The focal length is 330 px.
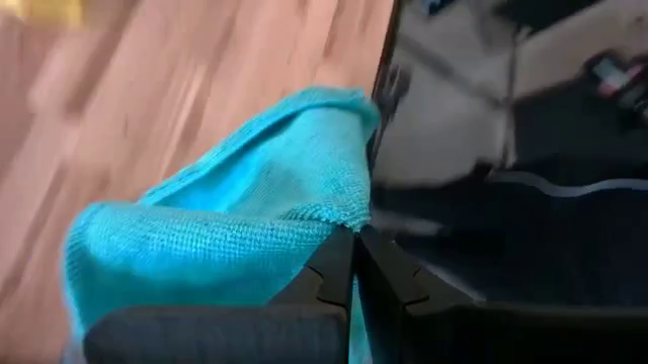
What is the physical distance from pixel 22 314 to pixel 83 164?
14.1 centimetres

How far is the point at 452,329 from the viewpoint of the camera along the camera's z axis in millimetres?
42

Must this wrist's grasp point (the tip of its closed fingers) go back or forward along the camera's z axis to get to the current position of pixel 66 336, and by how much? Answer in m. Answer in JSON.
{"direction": "forward", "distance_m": 0.186}

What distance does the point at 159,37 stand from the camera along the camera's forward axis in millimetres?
364

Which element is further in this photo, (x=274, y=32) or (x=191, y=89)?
(x=274, y=32)

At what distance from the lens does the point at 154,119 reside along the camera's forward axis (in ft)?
1.158

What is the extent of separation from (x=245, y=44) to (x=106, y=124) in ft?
0.615

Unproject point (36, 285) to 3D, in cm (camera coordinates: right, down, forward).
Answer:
(-25.9, 9.0, 29.0)

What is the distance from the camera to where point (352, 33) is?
0.501 m

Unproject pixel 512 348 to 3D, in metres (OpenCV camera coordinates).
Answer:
(0.021, 0.018, 0.036)

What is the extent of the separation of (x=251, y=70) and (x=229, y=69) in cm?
2.8

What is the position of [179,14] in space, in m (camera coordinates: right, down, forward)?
(-0.171, -0.199, 0.378)

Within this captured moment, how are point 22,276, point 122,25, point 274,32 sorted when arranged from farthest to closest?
1. point 274,32
2. point 122,25
3. point 22,276

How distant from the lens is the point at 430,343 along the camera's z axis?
4.8 centimetres

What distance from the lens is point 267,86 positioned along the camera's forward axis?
0.422 meters

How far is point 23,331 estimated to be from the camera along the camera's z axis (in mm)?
283

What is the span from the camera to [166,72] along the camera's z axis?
36.4cm

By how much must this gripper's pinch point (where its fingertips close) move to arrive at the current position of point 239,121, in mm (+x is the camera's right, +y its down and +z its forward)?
(-116, -96, 289)

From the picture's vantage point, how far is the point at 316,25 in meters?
0.470

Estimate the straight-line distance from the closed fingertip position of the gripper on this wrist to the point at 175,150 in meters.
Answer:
0.311

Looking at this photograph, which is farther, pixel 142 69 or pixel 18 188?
pixel 142 69

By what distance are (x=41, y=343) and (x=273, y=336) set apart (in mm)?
374

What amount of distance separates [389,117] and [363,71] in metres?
0.089

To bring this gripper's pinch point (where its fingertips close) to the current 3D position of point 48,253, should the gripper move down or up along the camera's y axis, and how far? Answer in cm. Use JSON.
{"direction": "down", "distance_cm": 4.3}

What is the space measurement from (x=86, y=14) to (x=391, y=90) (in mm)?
366

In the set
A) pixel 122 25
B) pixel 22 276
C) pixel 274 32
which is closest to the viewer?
pixel 22 276
